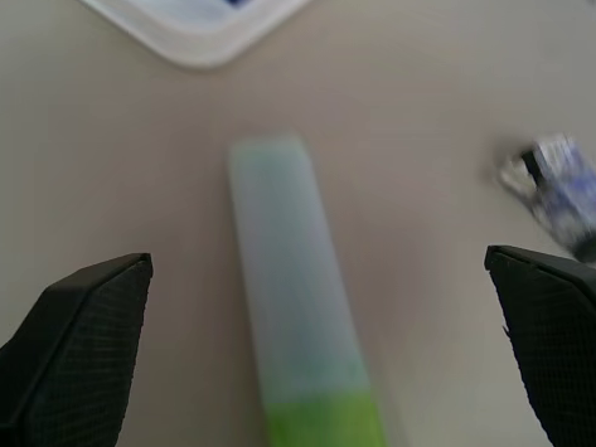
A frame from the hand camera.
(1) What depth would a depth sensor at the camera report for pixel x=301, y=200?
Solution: 17.2 centimeters
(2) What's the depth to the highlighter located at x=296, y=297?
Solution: 15.4 centimeters
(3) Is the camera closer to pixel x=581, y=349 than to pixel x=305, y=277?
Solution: yes
